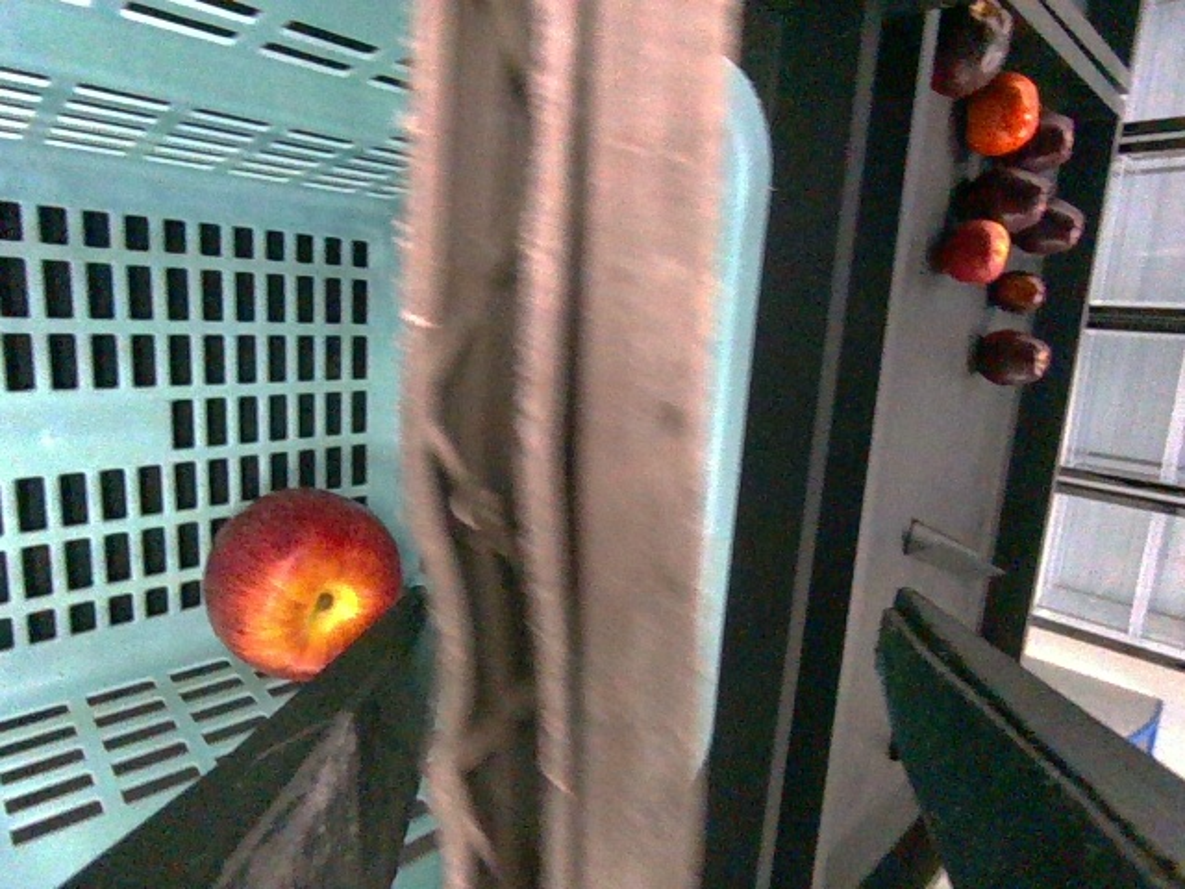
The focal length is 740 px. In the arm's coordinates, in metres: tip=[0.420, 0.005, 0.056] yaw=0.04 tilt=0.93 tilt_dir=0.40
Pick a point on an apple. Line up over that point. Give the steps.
Apple: at (302, 569)
Where the gripper would land: (19, 383)
Error right in the image ≈ 0.068 m
Error up in the image ≈ -0.076 m
Image right, in the arm's axes = (cos(yaw), sin(yaw)) = (cos(0.04), sin(0.04)) = (0.999, 0.040)
Image up, in the arm's axes = (-sin(yaw), cos(yaw)) = (-0.040, 0.999)
Move = error right * image right + error up * image up = 0.068 * (0.999, 0.040) + (-0.076) * (-0.040, 0.999) = (0.071, -0.073) m
New position = tip + move = (0.420, 0.005) + (0.071, -0.073) = (0.491, -0.068) m
Distance to move = sqrt(0.071^2 + (-0.073)^2) = 0.102 m
Already lined up (within 0.02 m)? 0.102 >= 0.02, so no
